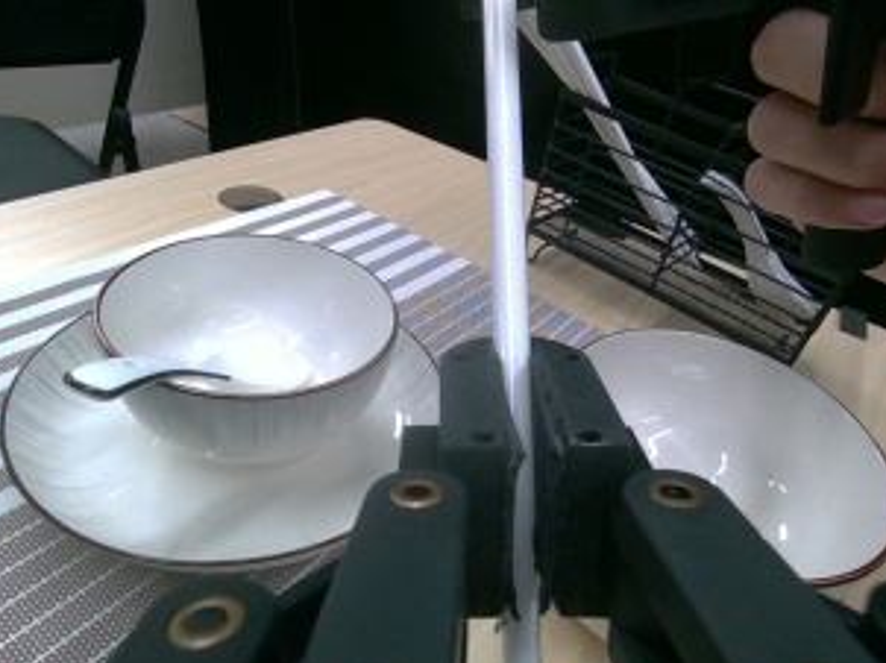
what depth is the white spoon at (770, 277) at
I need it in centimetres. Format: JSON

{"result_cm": 38.9}

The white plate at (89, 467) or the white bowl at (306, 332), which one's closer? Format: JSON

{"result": "white plate"}

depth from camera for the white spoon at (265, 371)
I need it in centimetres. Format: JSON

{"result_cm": 27.7}

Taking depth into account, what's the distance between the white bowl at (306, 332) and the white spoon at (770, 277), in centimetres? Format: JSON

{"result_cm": 28.1}

